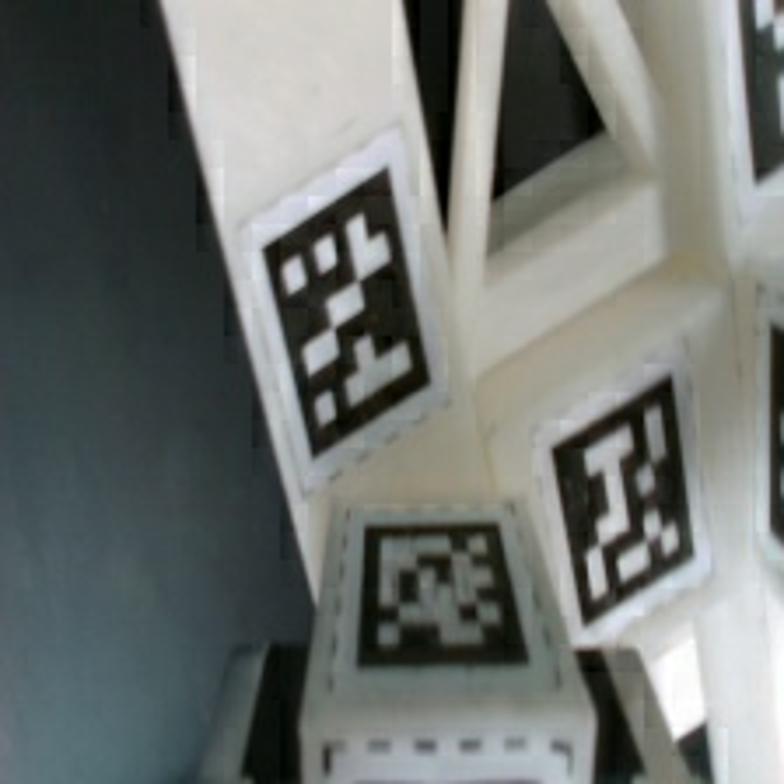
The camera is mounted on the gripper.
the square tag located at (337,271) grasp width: 2.6cm
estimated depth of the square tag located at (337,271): 8.3cm
